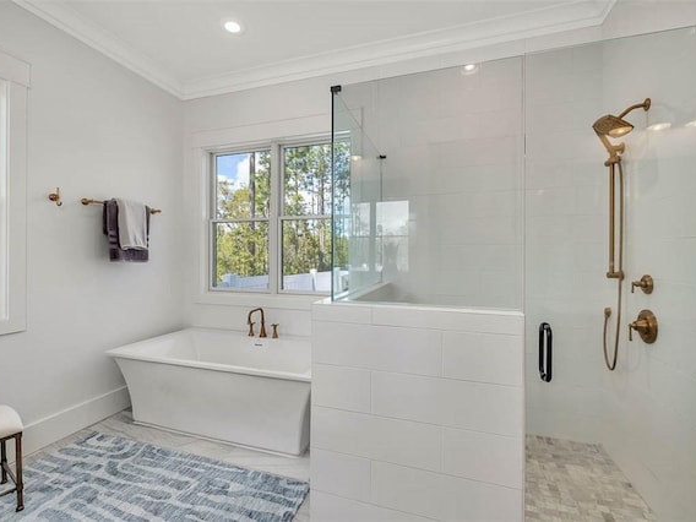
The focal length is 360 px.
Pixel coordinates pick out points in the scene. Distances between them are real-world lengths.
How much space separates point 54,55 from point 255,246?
1851 mm

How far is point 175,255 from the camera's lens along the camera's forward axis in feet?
10.5

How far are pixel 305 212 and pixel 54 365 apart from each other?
203cm

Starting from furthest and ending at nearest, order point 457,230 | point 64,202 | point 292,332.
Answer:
point 292,332 > point 64,202 > point 457,230

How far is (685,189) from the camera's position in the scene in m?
1.47

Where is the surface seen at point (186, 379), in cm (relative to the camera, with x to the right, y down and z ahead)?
(-101, 74, 223)

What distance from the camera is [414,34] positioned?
256cm

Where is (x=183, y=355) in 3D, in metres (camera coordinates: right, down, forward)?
(-1.34, 0.77, 2.87)

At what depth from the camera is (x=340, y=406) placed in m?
1.52

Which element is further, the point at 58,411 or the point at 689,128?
the point at 58,411

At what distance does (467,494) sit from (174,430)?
1894 millimetres

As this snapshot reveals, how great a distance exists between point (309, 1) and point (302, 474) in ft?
9.04

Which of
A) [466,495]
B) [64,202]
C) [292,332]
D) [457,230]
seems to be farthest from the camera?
[292,332]

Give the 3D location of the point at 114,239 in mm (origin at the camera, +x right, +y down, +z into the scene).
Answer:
(-1641, -150, 2481)

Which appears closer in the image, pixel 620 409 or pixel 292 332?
pixel 620 409

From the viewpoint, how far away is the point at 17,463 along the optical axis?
64.1 inches

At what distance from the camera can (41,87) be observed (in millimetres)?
2140

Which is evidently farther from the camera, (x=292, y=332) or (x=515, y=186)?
(x=292, y=332)

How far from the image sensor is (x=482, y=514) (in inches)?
52.9

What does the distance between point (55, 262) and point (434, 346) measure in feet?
7.76

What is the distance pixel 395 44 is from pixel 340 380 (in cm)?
239

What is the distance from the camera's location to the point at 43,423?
2148mm

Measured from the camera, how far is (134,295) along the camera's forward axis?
2.79 meters
